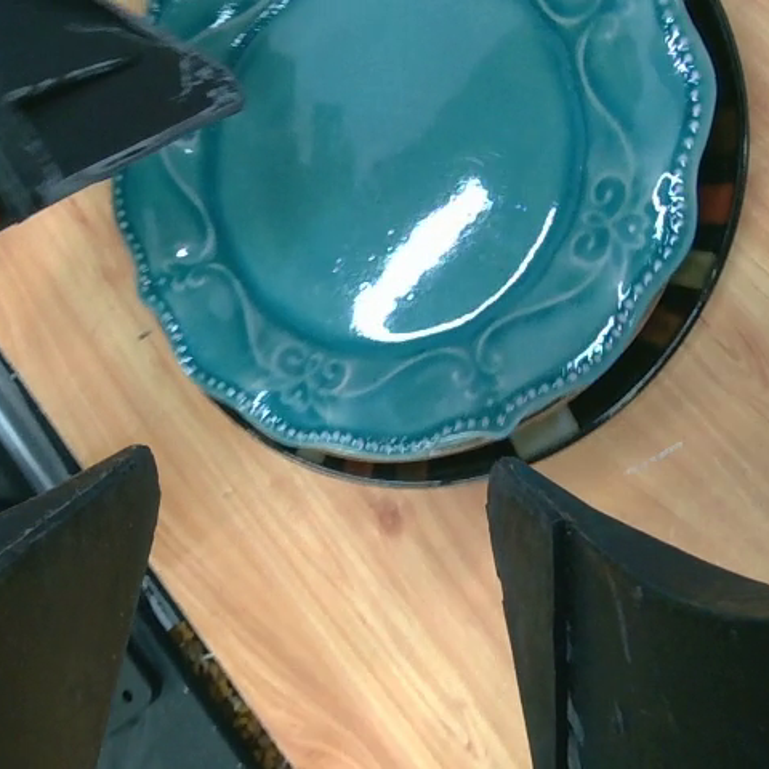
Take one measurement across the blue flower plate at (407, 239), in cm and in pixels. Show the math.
Physical size ≈ 19.5 cm
Edge pixels: (124, 230), (692, 230)
Size in pixels = 692 - 124 = 568 px
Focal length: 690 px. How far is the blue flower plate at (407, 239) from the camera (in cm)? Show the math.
Distance from the camera = focal length * physical size / size in pixels = 690 * 19.5 / 568 = 23.7 cm
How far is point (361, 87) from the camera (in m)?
0.24
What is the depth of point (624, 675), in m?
0.07
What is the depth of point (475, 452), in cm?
23.9
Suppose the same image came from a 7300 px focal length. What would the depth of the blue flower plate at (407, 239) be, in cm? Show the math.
Distance from the camera = focal length * physical size / size in pixels = 7300 * 19.5 / 568 = 250.6 cm
